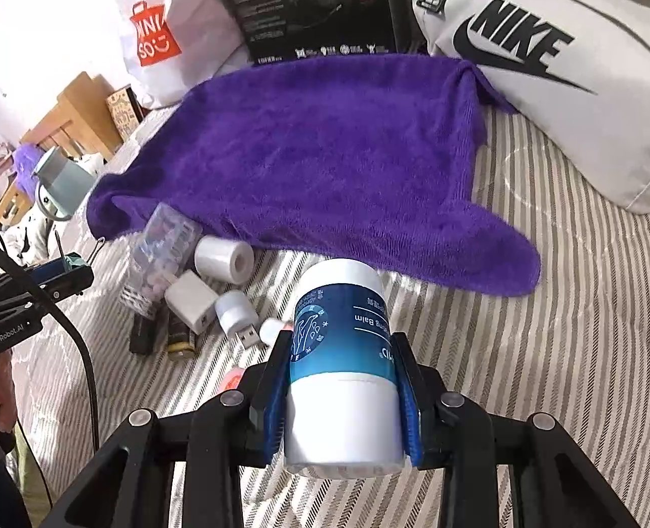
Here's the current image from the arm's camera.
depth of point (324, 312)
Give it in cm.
9.9
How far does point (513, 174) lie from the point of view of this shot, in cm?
19.2
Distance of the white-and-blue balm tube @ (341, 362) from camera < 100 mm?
Yes.
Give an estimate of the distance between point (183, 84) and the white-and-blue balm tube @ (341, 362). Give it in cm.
46.6
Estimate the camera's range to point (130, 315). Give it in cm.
22.9
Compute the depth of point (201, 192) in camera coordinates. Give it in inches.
10.5
